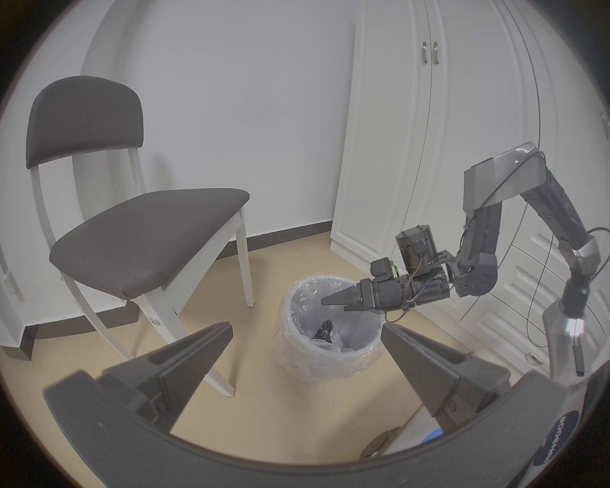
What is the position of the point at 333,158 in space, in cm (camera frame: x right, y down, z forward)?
(19.1, -56.6, 99.7)

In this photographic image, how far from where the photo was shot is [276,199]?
0.91 m

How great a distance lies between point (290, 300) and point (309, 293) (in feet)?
0.22

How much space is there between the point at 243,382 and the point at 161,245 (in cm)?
44.0

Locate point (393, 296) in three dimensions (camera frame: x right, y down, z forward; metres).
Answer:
(0.147, 0.085, 0.242)

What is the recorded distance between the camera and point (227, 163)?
0.67 m

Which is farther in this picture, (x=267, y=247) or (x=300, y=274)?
(x=267, y=247)

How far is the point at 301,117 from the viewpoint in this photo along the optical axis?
2.457 ft

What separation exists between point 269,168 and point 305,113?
0.37 m

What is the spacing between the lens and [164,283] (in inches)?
5.02

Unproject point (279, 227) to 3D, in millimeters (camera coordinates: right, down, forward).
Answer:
(-156, -106, 1010)

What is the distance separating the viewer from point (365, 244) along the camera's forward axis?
794 millimetres

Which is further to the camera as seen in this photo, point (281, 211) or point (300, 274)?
point (281, 211)

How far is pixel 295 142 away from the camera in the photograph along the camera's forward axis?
0.80 m

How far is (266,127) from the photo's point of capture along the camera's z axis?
683 mm

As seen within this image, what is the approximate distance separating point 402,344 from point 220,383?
38.6 centimetres

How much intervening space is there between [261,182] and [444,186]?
2.657 feet

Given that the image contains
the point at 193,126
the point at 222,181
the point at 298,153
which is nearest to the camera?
the point at 193,126

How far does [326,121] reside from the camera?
83.5 centimetres

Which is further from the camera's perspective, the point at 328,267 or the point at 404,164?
the point at 328,267

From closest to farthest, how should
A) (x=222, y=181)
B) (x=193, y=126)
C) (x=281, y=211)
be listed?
(x=193, y=126) → (x=222, y=181) → (x=281, y=211)

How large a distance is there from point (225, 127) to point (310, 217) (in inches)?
29.14

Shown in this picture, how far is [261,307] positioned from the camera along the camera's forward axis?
0.61 metres
